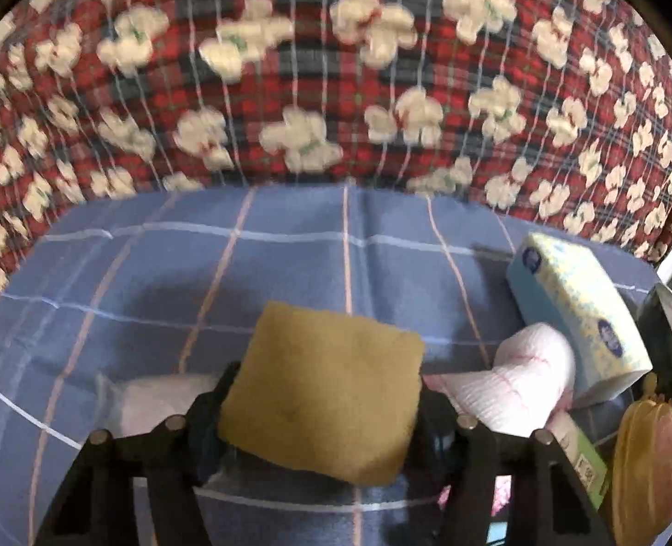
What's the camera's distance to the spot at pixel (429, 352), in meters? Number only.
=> 0.156
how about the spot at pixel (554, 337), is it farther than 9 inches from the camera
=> no
